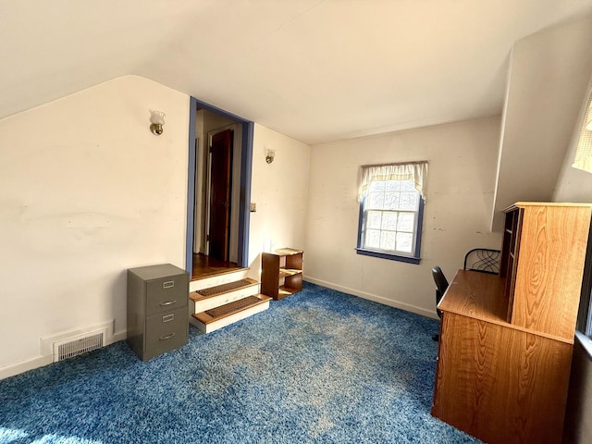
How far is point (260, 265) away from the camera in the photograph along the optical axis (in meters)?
3.51

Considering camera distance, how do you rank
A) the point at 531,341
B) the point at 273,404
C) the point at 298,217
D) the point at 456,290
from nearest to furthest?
the point at 531,341
the point at 273,404
the point at 456,290
the point at 298,217

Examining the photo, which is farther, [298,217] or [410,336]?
[298,217]

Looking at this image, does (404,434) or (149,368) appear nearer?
(404,434)

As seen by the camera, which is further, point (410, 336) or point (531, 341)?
point (410, 336)

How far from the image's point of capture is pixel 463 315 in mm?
1477

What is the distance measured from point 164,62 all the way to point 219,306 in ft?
7.83

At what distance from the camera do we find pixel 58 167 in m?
1.81

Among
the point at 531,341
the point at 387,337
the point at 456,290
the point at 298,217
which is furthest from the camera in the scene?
the point at 298,217

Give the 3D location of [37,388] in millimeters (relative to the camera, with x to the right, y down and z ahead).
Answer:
(-1724, 1107, 1588)

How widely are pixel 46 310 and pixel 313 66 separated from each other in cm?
278

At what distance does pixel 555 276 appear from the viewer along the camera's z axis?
125cm

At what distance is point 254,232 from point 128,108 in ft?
6.44

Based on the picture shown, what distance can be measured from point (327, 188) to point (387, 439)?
3172 mm

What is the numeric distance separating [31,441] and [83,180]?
1.66m

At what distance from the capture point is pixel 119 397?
1.55m

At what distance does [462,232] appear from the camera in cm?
284

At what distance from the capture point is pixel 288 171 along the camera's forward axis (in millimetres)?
3809

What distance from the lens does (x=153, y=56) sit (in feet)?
5.95

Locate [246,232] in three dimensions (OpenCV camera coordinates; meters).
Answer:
(-0.68, 0.15, 3.28)

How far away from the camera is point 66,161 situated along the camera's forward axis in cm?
184

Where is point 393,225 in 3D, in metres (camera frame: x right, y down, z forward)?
(1.38, 0.05, 3.37)

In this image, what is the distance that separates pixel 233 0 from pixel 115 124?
148 centimetres
